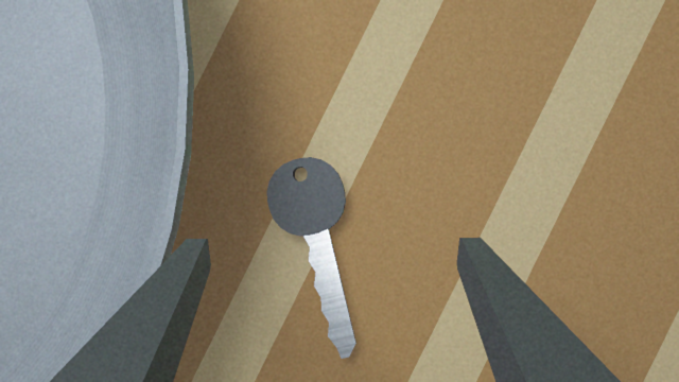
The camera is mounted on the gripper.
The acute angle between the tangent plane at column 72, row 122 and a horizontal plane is 0°.
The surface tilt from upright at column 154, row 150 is 59°.
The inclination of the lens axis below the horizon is 83°.
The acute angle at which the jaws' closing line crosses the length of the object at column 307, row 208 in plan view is 85°.
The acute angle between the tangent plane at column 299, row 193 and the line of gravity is 90°.
